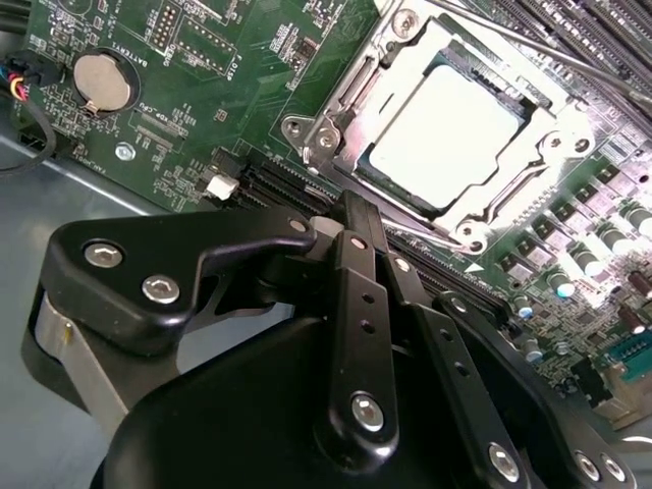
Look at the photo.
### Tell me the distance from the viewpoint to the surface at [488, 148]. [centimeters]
It's 14.7 cm away.

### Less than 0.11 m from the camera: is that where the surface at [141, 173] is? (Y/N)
N

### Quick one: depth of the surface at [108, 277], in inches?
Somewhere near 2.7 in.

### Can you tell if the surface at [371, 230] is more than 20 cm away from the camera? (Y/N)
N

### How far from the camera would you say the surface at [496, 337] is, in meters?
It's about 0.109 m away.

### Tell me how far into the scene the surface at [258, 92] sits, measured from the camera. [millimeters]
Depth: 148 mm.

